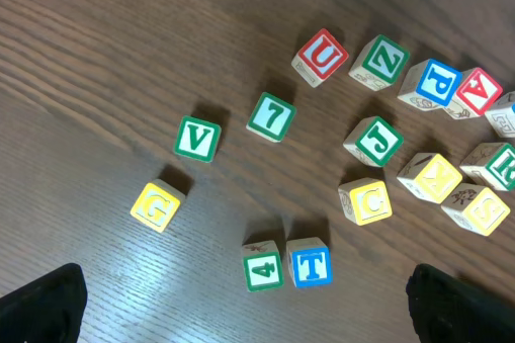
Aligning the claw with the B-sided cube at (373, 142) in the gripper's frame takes 4 in right and 1 in down.
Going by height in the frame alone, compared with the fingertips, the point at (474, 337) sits lower.
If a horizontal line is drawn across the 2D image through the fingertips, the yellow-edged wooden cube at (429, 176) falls above it.
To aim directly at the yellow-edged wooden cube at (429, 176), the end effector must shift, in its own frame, down.
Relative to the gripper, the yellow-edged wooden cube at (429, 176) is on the right.
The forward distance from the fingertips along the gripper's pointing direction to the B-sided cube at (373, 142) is 7 in.
